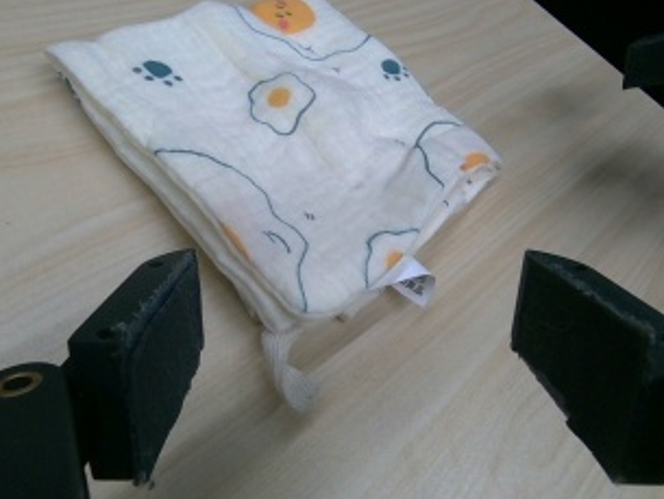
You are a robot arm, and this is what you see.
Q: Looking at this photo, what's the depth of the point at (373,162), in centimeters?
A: 19.4 cm
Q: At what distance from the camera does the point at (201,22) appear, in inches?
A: 8.2 in
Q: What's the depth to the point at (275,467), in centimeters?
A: 13.9 cm
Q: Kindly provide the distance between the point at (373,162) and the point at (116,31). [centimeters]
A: 11.9 cm
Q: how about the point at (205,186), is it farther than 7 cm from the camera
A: yes
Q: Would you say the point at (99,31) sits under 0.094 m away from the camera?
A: no
